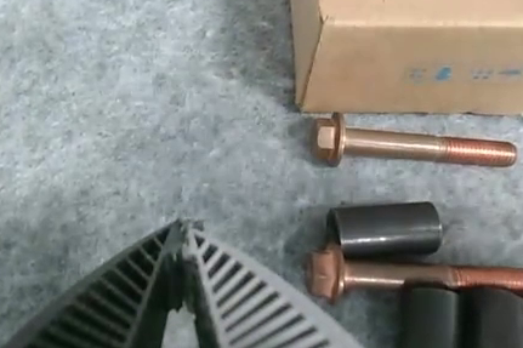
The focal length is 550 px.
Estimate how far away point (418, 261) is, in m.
0.185
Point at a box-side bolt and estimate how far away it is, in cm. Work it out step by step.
Position in the image: (413, 144)
Edges: (314, 139), (505, 140)
Size in the image = √((505 - 314)² + (140 - 139)²) = 191 px
Actual size ≈ 7.1 cm
Depth = focal length · actual size / size in the image = 550 · 7.1 / 191 = 20.4 cm
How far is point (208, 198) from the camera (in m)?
0.199
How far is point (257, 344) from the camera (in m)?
0.089
